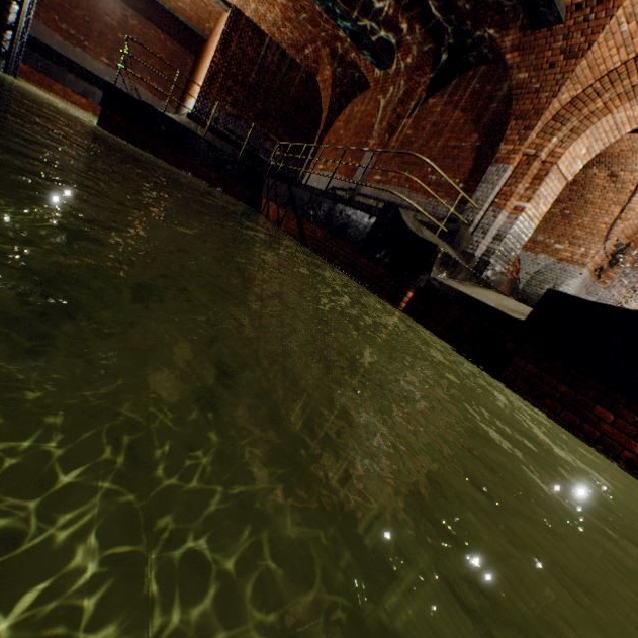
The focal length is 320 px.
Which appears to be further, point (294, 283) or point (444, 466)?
point (294, 283)

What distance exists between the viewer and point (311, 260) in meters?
7.65

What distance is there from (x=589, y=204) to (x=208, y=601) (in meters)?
12.9

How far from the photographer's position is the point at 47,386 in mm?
5620

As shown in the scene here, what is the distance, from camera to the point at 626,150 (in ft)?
26.1

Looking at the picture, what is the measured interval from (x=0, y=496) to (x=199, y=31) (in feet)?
61.9

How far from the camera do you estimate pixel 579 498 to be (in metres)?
2.89

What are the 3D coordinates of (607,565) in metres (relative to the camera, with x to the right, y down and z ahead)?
(2.36, 2.02, 2.65)

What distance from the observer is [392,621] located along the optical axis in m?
3.84

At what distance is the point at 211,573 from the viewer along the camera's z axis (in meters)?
4.06

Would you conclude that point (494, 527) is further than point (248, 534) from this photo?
No

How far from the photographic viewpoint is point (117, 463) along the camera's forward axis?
4.92 metres

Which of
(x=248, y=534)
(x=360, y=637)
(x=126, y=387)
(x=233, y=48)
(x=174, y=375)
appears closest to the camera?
(x=360, y=637)

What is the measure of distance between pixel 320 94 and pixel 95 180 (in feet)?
30.5

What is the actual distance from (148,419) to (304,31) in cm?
1288

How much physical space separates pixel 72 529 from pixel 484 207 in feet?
28.5

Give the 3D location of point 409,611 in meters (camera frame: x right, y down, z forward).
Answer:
(1.05, 3.38, 3.74)

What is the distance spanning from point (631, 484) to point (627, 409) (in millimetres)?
602

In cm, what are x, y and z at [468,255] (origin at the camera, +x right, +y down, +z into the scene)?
(313, -132, 676)

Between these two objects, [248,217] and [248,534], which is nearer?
[248,534]

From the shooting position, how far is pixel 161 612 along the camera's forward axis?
11.6 ft

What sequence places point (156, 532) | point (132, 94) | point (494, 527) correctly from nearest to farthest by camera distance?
point (494, 527), point (156, 532), point (132, 94)

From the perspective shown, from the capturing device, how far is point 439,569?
362 centimetres
